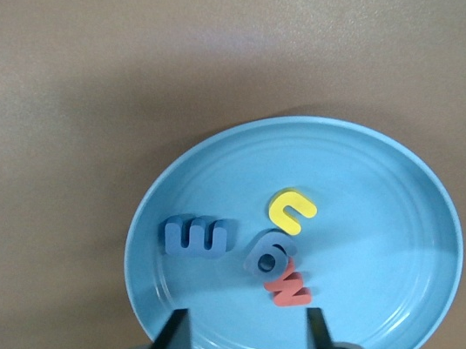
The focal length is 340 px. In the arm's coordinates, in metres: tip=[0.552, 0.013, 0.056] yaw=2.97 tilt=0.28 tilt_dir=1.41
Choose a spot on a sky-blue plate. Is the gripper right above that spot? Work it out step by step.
Sky-blue plate: pixel (379, 255)
Spot straight below the gripper: (251, 262)
Gap right in the picture ≈ 0.081 m
Gap up in the picture ≈ 0.002 m
Picture right, in the arm's axes = (cos(yaw), sin(yaw)) = (cos(2.97), sin(2.97)) = (-0.985, 0.171)
Picture up, in the arm's axes = (-sin(yaw), cos(yaw)) = (-0.171, -0.985)
Move = gap right × picture right + gap up × picture up = 0.081 × (-0.985, 0.171) + 0.002 × (-0.171, -0.985) = (-0.080, 0.012) m
Target = tip + move = (0.552, 0.013) + (-0.080, 0.012) = (0.472, 0.025) m
Length of the move = √((-0.080)² + 0.012²) = 0.081 m
Lined up (within 0.02 m)? 0.081 ≥ 0.02, so no
